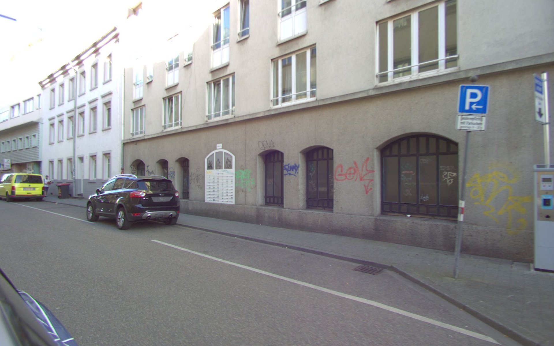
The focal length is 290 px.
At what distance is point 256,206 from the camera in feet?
31.1

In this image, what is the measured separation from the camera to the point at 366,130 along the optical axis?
708cm

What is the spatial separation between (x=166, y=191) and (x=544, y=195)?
895 centimetres

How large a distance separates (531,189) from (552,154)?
68 cm

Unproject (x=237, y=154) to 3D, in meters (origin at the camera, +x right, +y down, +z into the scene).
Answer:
(-1.23, -0.59, 10.15)

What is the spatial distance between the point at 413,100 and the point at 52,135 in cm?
2897

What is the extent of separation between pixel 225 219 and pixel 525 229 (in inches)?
322

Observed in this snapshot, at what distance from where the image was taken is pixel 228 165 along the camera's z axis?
1048cm

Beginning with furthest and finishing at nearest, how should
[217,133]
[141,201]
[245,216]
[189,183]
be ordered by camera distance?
[189,183], [217,133], [245,216], [141,201]

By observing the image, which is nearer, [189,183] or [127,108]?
[189,183]

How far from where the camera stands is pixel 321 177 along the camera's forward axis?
8.34m

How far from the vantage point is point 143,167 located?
15.6 m

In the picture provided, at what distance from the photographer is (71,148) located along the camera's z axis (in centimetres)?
2173

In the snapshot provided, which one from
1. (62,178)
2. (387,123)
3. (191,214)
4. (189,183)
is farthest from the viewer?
(62,178)

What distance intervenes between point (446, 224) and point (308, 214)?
11.2 feet

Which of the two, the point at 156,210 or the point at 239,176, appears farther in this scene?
the point at 239,176

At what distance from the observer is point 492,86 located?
4.22 metres

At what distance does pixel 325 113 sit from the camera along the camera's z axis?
786cm

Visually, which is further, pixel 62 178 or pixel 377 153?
pixel 62 178

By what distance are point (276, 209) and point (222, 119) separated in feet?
13.1

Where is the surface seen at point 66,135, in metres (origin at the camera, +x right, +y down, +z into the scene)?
(-15.96, -2.76, 22.32)

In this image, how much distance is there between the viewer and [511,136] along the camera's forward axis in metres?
5.27

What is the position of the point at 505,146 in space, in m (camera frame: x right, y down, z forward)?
(4.32, -0.46, 5.33)
